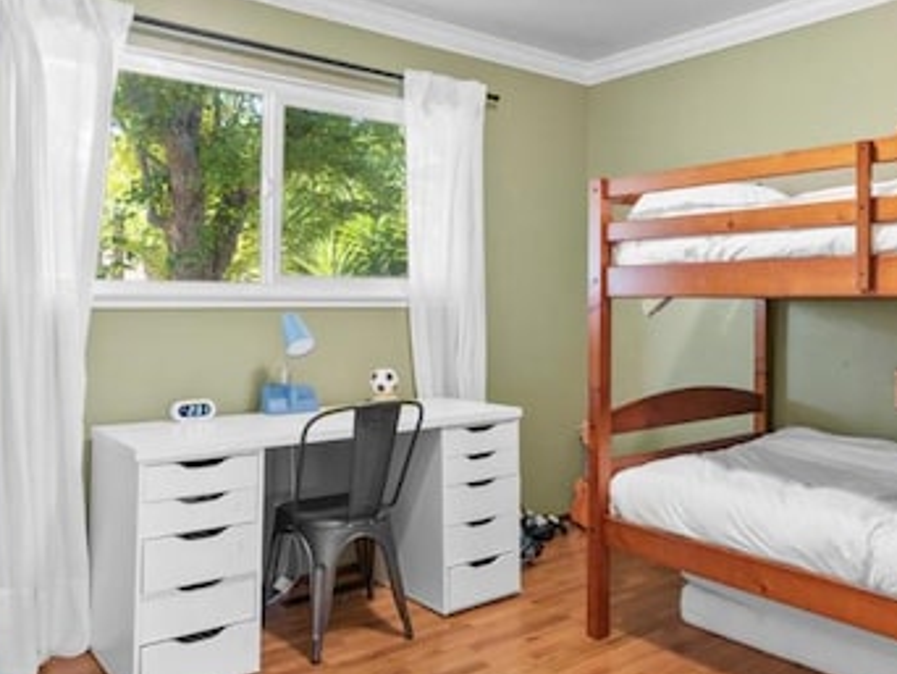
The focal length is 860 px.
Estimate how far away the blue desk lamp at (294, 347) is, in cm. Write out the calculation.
Edge pixels: (290, 313), (289, 414)
Actual size ≈ 38.5 cm
Size in pixels = sqrt((290 - 289)^2 + (414 - 313)^2) = 101 px
Distance = focal length * actual size / size in pixels = 860 * 38.5 / 101 = 327.8 cm
